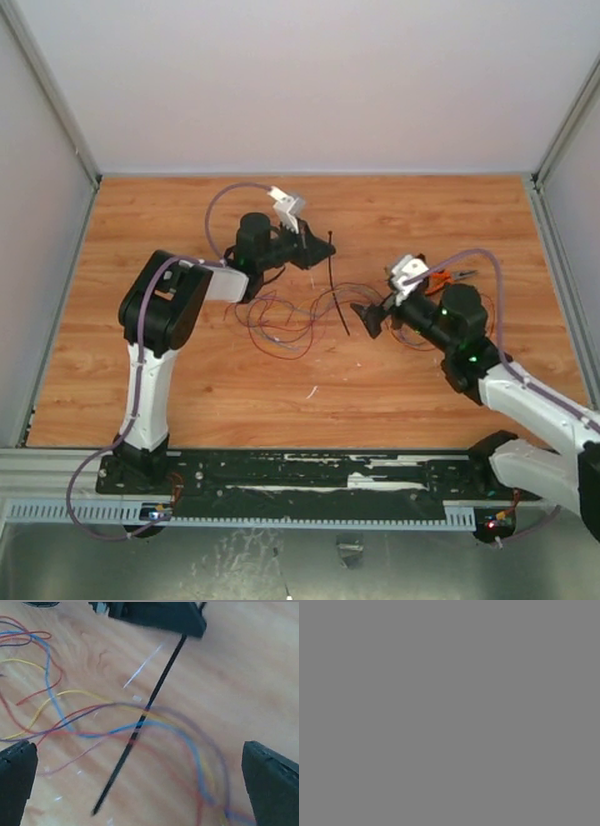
The depth at the spot at pixel 270,780 is 122 mm.
The range from the camera to the spot at pixel 151,748 is 335 mm.
The depth of the spot at pixel 218,762 is 335 mm.
Taking depth into account, the spot at pixel 270,780 and the spot at pixel 218,762 are 215 mm apart.
Of the spot at pixel 151,753 and the spot at pixel 235,644, the more distant from the viewpoint is the spot at pixel 235,644.
From the spot at pixel 104,815 to the spot at pixel 151,748 it is 77 mm.
The distance from the spot at pixel 235,644 to the spot at pixel 31,809 is 288 mm.
Relative to the camera, the spot at pixel 31,809 sits at a depth of 295 mm.
